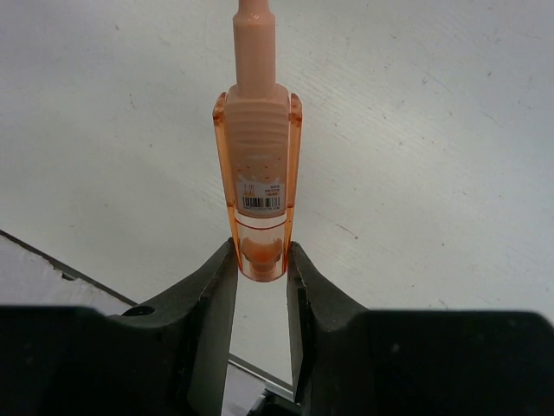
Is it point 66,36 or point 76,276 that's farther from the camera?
point 76,276

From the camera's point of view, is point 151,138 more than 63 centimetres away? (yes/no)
no

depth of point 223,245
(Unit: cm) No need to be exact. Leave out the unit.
14

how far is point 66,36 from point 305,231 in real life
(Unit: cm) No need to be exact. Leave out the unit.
24

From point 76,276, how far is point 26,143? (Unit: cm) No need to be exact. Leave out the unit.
12

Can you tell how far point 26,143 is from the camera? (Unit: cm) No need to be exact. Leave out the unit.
28

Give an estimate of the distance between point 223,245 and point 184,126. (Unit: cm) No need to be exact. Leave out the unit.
16

